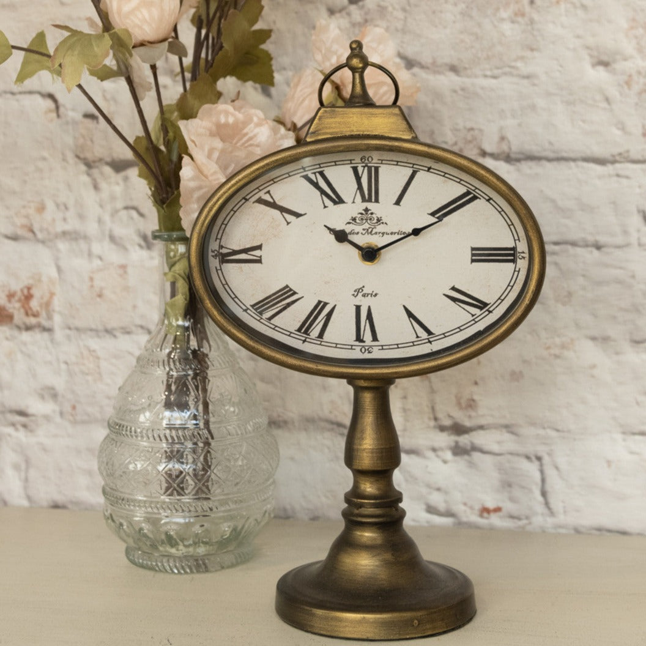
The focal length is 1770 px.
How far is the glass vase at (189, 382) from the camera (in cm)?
124.1
